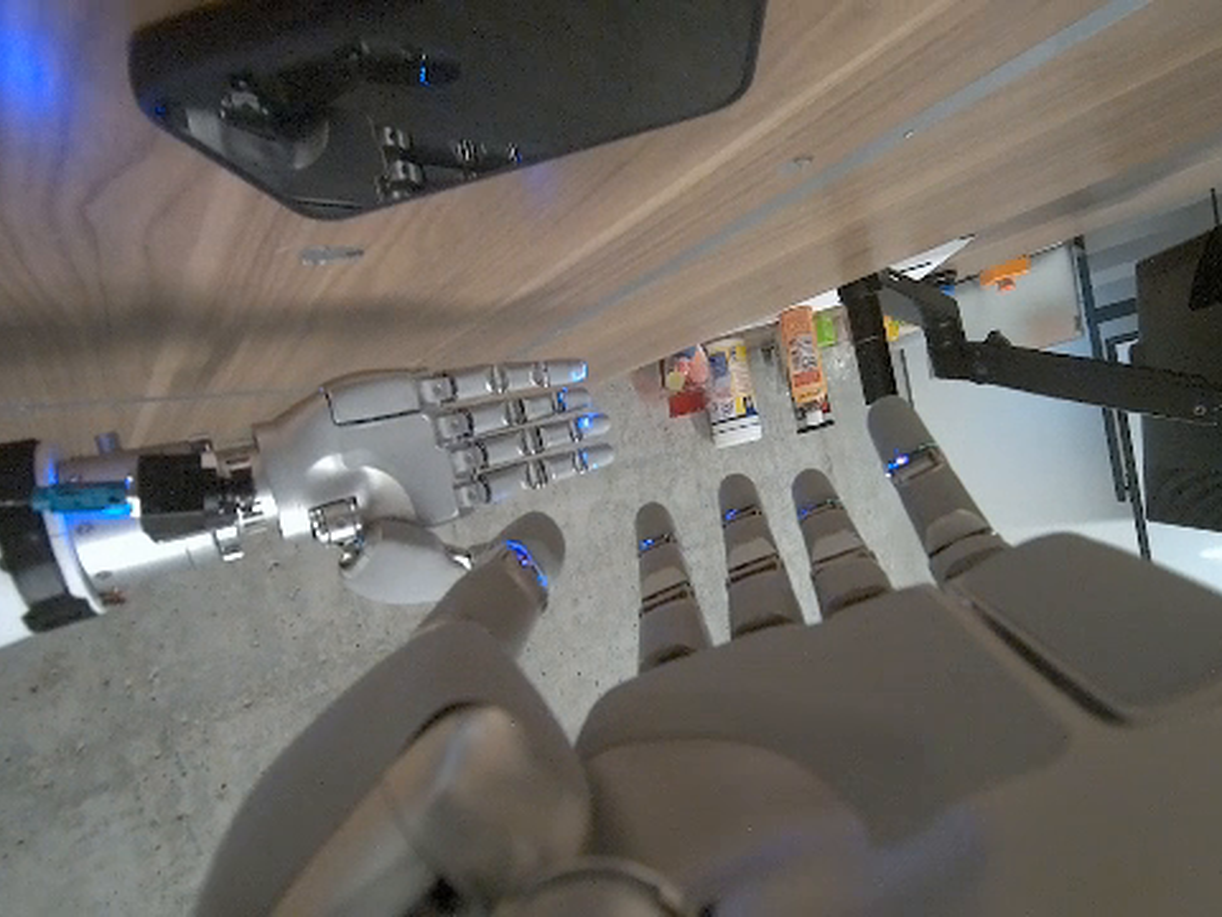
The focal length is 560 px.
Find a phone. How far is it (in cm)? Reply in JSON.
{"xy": [449, 92], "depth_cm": 17.3}
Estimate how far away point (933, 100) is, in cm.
25.8
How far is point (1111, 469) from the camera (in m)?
1.616
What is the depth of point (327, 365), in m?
0.484
